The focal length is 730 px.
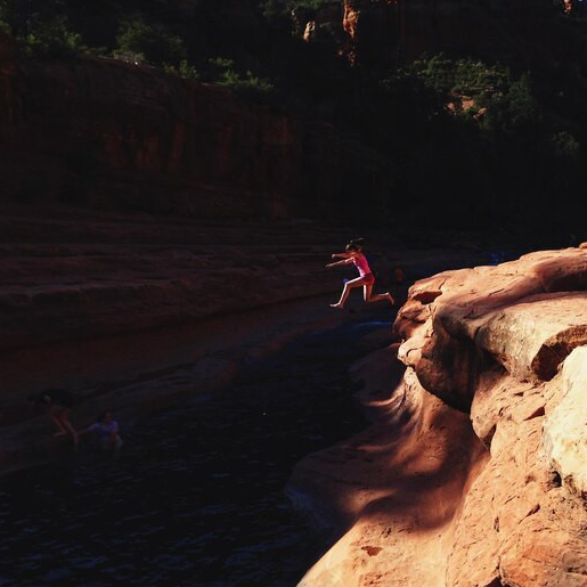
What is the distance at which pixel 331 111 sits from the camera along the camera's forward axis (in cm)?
4207

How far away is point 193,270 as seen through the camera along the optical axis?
16.1 meters

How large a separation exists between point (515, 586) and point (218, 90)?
2203cm

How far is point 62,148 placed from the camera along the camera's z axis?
60.0 ft

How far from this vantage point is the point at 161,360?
13.3 meters

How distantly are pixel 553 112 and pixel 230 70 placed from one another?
21.8 meters

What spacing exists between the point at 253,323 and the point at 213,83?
36.8 feet

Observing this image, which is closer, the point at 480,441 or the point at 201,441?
the point at 480,441

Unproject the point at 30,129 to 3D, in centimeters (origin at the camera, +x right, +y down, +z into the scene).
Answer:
(-647, -403, 1753)

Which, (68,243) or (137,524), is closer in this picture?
(137,524)

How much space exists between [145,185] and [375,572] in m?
16.2

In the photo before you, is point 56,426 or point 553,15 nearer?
point 56,426

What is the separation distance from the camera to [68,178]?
1826 centimetres

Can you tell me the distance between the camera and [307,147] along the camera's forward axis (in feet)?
99.0

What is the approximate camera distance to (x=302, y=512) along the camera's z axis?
7.66m

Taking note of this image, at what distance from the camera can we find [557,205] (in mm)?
31880

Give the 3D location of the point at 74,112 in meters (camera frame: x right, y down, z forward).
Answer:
(-5.65, -4.68, 18.44)

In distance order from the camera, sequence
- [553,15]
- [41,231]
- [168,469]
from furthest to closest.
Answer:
[553,15]
[41,231]
[168,469]

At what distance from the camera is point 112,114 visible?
19276 millimetres

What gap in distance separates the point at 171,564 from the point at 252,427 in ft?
12.7

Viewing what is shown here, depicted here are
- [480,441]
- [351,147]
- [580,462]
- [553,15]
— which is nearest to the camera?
[580,462]

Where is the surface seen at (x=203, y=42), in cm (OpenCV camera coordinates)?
(-446, -1243, 3548)

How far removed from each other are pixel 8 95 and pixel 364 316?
1079 centimetres
